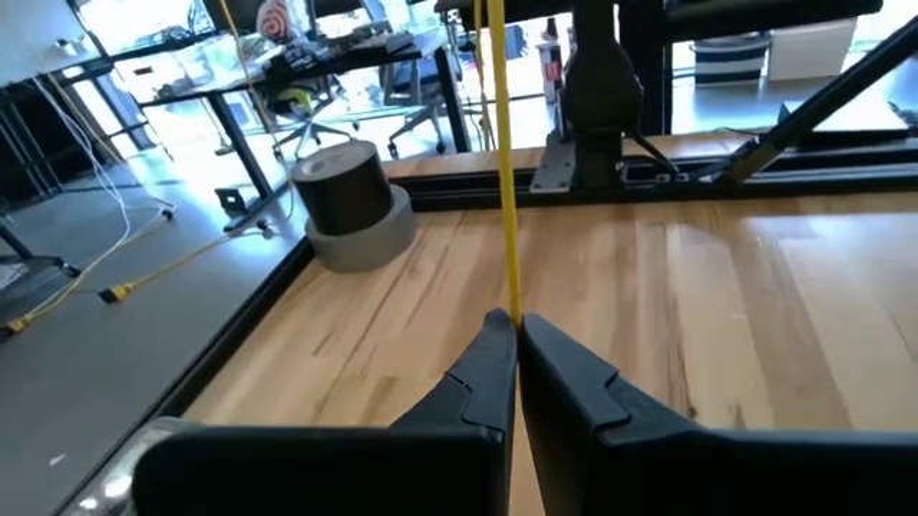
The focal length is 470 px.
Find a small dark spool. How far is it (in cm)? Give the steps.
Location: (339, 177)
Edges: (304, 202), (383, 174)
Size in the image = √((383 - 304)² + (202 - 174)²) = 84 px
Actual size ≈ 9.9 cm
Distance = focal length · actual size / size in the image = 470 · 9.9 / 84 = 55.4 cm
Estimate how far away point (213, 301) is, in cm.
216.0
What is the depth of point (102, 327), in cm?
220.4
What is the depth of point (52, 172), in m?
3.755
